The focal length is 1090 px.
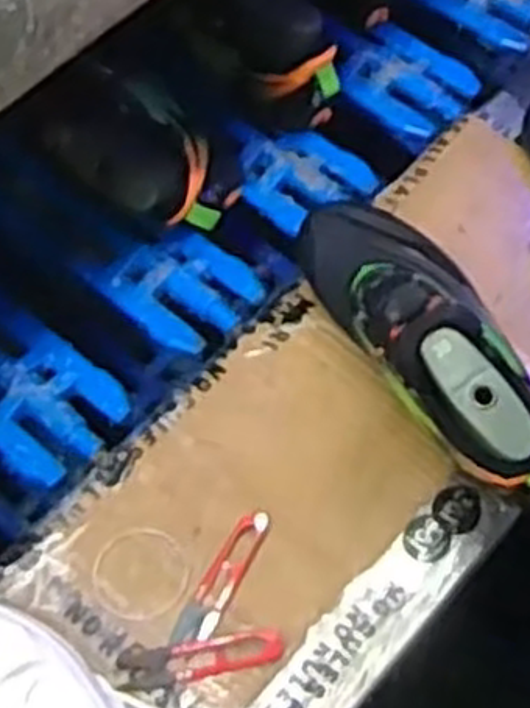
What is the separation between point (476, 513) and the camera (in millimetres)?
738

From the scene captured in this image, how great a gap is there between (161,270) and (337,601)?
0.311 m

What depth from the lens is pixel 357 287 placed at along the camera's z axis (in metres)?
0.752

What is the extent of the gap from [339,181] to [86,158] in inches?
8.23

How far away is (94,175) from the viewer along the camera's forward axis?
83.6 centimetres

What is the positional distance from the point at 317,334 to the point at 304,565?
17.7 cm

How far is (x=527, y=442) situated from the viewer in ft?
2.061

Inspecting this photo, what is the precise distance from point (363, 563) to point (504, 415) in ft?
0.510

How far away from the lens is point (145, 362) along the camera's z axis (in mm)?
1062

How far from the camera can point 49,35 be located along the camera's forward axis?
52.1cm

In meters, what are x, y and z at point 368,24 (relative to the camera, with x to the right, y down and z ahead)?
(0.095, -0.299, 0.988)

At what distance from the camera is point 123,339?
1.055 meters

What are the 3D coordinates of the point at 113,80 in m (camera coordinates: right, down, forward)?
(-0.121, -0.221, 0.903)

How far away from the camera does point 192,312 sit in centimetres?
86.7

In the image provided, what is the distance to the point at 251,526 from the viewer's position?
734 millimetres

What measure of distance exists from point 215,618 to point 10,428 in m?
0.232

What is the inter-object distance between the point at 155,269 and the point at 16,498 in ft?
0.932

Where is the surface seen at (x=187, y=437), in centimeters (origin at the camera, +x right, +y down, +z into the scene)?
(-5.2, 5.9, 77.5)
